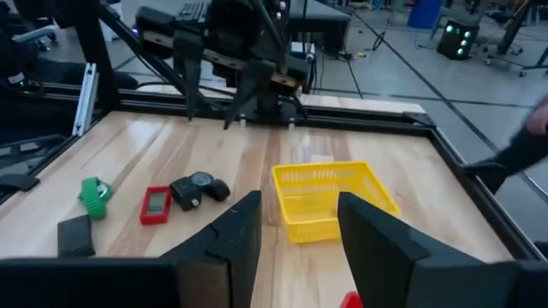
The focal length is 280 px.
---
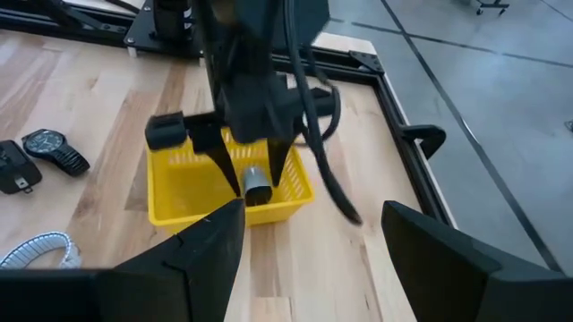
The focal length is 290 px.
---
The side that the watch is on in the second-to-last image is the left.
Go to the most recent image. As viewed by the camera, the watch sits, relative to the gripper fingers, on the left.
